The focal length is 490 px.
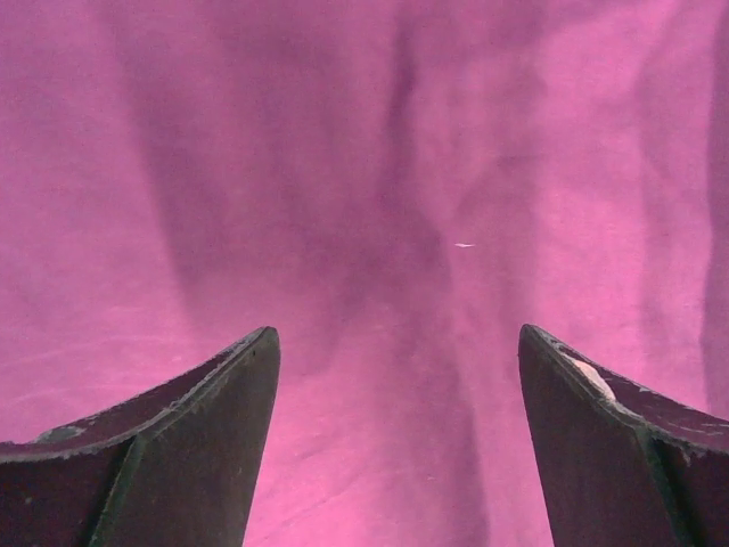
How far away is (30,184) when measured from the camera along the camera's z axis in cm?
16.1

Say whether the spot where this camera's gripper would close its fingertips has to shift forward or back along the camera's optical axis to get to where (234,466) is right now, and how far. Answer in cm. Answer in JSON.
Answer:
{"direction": "back", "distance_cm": 4.0}

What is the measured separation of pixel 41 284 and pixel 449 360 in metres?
0.15

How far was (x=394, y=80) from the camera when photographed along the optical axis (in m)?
0.16

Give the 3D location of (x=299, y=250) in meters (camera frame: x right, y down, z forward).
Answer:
(-0.023, -0.008, 0.178)

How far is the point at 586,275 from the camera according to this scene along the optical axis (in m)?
0.20

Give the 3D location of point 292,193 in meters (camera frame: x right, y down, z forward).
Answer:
(-0.024, -0.028, 0.172)

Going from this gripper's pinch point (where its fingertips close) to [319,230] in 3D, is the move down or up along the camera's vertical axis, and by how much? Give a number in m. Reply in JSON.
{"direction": "up", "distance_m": 0.034}

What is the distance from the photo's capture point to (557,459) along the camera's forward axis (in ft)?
0.35

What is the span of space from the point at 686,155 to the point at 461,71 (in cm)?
9.9

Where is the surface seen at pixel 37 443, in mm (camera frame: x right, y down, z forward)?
(-45, 23, 71)

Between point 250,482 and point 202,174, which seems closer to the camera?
point 250,482

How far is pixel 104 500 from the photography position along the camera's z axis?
6.4 centimetres

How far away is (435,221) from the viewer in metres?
0.18

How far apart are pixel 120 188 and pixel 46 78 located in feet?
0.12

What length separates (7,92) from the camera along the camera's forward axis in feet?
0.50

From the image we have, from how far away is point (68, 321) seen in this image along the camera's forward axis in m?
0.18

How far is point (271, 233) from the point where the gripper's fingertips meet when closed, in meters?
0.06

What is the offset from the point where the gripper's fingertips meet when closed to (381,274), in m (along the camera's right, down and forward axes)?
(-0.003, -0.019, 0.035)

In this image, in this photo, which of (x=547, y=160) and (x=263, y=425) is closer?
(x=263, y=425)

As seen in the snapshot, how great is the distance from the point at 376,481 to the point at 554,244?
0.411 ft

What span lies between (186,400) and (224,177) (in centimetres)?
9.5

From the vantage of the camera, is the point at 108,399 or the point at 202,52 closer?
the point at 202,52

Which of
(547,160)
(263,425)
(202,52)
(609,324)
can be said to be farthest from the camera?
(609,324)

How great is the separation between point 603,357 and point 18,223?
22.6cm

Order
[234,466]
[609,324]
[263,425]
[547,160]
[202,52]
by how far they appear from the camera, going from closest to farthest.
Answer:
[234,466], [263,425], [202,52], [547,160], [609,324]

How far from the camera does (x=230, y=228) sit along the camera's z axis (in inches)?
6.81
